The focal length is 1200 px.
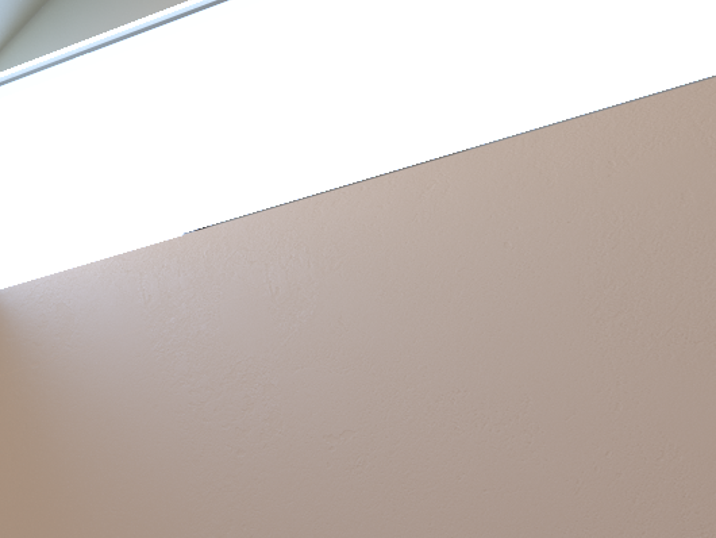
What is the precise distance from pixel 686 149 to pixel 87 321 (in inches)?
52.7

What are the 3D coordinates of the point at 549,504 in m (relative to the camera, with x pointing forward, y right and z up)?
(2.22, 0.35, -0.43)

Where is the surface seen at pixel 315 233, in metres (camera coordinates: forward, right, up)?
(2.58, -0.09, 0.08)

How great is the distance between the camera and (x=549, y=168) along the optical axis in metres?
2.43

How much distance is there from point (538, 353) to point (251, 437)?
614mm

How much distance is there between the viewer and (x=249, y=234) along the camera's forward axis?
2634mm

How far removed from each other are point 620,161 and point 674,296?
0.97 ft

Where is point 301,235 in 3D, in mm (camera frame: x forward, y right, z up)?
(2586, -122, 71)

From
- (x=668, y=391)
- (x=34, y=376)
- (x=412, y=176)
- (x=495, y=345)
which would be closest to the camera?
(x=668, y=391)

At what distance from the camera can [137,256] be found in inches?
107

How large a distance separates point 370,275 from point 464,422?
1.23ft

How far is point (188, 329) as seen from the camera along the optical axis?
2.61 m

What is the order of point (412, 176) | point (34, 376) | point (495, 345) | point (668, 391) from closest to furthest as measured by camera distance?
point (668, 391) < point (495, 345) < point (412, 176) < point (34, 376)

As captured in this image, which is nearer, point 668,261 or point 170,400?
point 668,261

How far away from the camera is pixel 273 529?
2.40 meters

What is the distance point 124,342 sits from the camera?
8.73 ft

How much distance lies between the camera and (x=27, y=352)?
2751 mm

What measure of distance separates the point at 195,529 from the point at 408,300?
2.14 feet

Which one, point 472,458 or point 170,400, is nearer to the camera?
point 472,458

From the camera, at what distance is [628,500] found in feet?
7.13

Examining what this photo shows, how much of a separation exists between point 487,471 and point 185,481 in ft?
2.13

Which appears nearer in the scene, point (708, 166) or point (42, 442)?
point (708, 166)

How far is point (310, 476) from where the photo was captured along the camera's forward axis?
2.40m
